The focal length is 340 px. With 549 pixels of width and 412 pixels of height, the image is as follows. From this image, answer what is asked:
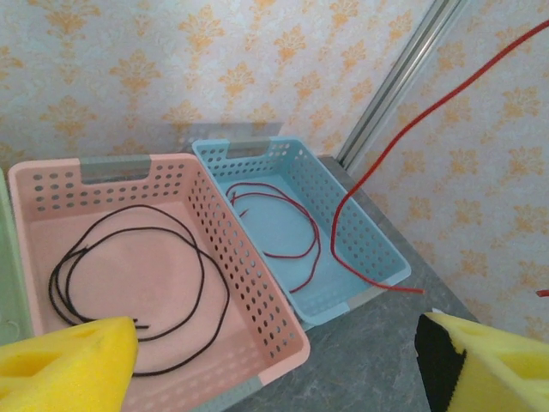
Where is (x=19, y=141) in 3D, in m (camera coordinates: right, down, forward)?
(-0.291, -0.076, 0.387)

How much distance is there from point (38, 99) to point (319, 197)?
0.407m

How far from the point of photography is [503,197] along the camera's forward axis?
56.8 cm

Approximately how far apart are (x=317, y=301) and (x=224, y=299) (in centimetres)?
13.4

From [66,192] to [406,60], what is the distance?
1.999 ft

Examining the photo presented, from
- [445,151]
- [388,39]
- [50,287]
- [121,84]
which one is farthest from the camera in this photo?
[445,151]

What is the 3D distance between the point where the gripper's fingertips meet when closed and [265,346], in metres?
0.306

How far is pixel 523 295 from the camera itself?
56.7 centimetres

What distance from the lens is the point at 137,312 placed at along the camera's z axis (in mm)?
364

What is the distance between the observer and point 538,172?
526 millimetres

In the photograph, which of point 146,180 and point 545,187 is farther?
point 545,187

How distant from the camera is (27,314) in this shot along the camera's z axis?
0.841 feet

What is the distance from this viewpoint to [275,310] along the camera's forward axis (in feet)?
1.171

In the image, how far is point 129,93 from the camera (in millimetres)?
417

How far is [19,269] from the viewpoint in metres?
0.275

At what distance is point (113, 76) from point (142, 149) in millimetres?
120

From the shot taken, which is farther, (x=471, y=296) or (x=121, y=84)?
(x=471, y=296)

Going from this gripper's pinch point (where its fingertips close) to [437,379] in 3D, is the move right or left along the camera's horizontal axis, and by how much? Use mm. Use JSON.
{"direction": "right", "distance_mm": 40}

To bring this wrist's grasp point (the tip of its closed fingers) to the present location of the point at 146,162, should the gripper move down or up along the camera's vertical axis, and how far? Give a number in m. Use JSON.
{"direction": "up", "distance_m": 0.089}

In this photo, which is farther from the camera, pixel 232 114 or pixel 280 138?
pixel 280 138

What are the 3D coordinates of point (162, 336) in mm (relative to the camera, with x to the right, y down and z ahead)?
(-114, 137, 357)

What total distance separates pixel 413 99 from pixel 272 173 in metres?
0.320

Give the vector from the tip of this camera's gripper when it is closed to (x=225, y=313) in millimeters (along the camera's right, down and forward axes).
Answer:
(-54, 91, 301)

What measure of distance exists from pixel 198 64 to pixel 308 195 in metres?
0.274

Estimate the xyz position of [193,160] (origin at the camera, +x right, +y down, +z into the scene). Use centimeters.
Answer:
(-10.3, -6.2, 45.2)

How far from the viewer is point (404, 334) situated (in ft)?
1.596

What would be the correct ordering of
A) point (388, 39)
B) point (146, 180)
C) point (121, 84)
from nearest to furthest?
1. point (121, 84)
2. point (146, 180)
3. point (388, 39)
